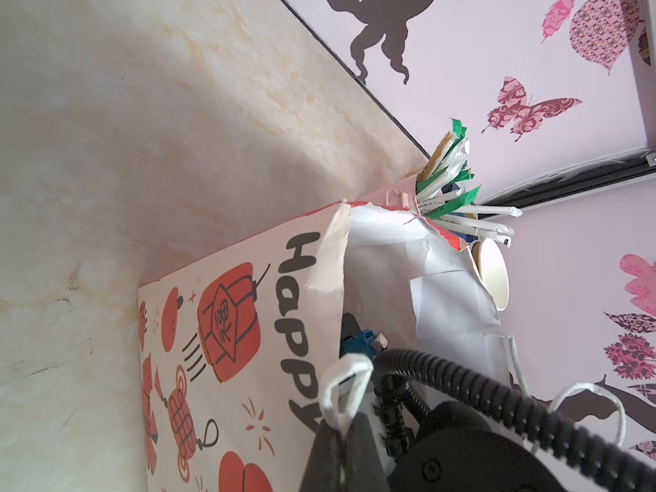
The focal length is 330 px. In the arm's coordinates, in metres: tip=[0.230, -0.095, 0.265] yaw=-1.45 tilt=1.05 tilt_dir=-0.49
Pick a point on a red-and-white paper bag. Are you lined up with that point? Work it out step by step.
Red-and-white paper bag: at (230, 352)
Spot straight below the gripper: (116, 396)
Offset right in the picture ~ 0.001 m
Offset up in the picture ~ 0.025 m
Picture right, in the arm's axes = (cos(yaw), sin(yaw)) = (cos(-1.45), sin(-1.45)) = (0.121, -0.993)
Picture up, in the arm's axes = (-sin(yaw), cos(yaw)) = (0.993, 0.121)
Move = offset right * picture right + offset up * picture up = 0.001 * (0.121, -0.993) + 0.025 * (0.993, 0.121) = (0.025, 0.002) m
New position = tip + move = (0.230, -0.095) + (0.025, 0.002) = (0.255, -0.093) m
Distance to move = sqrt(0.025**2 + 0.002**2) = 0.025 m
Lined up (within 0.02 m)? 0.025 >= 0.02, so no
